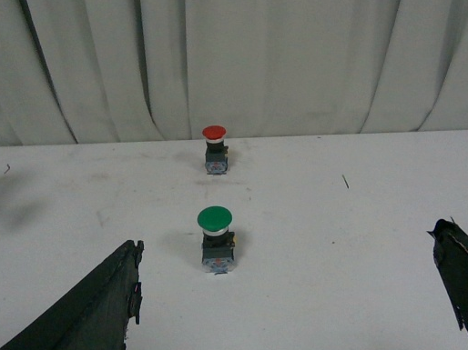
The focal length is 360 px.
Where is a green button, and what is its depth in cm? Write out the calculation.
Pixel: (213, 219)
Opposite edges: (198, 219), (231, 219)
Size in pixels = 231 - 198 = 33 px
True size ≈ 3.7 cm
Depth = focal length · true size / size in pixels = 360 · 3.7 / 33 = 40.4 cm
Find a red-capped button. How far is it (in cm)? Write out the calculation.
Pixel: (213, 133)
Opposite edges: (202, 132), (225, 132)
Size in pixels = 225 - 202 = 23 px
True size ≈ 3.7 cm
Depth = focal length · true size / size in pixels = 360 · 3.7 / 23 = 57.9 cm
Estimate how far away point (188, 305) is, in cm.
39.3
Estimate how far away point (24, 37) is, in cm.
59.0
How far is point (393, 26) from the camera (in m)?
0.593
